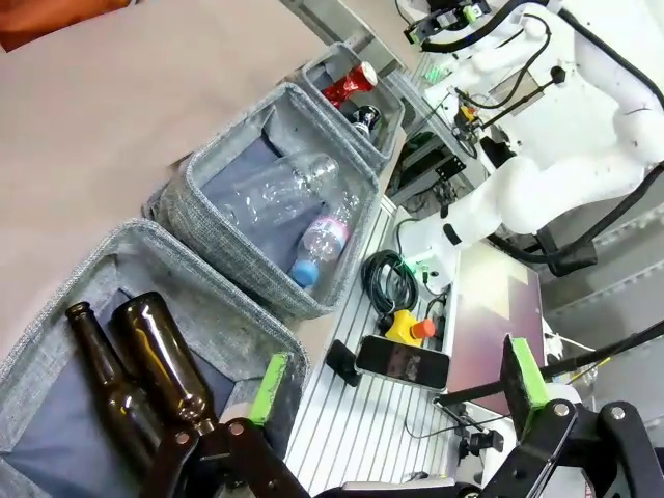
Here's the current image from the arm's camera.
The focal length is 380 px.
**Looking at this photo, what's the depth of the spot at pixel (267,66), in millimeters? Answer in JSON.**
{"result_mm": 667}

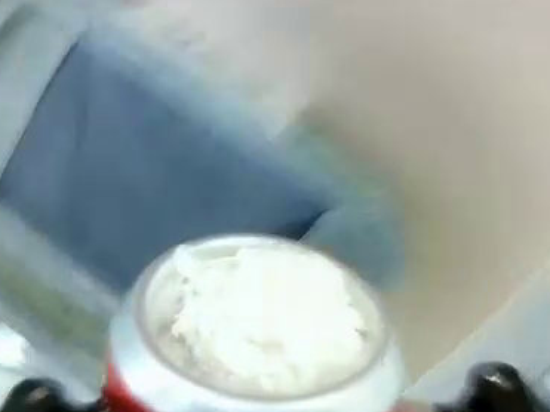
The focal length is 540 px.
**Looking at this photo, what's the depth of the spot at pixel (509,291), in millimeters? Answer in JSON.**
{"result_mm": 374}

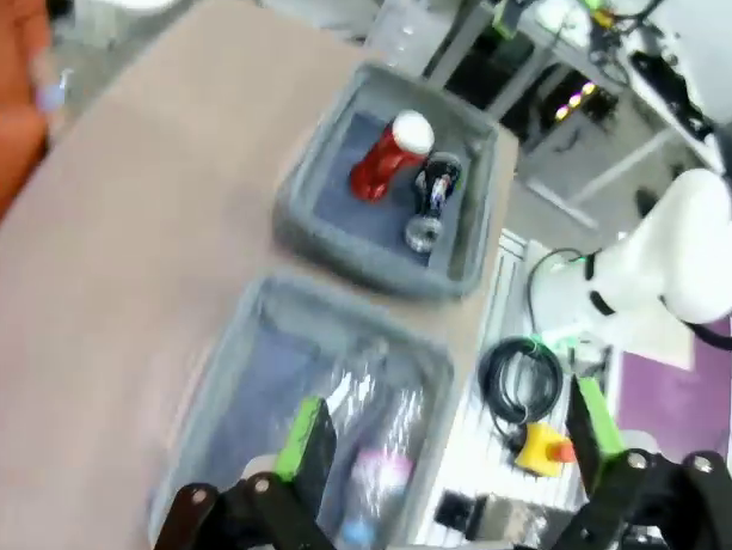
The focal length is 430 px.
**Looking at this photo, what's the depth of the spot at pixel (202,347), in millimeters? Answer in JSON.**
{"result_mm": 423}

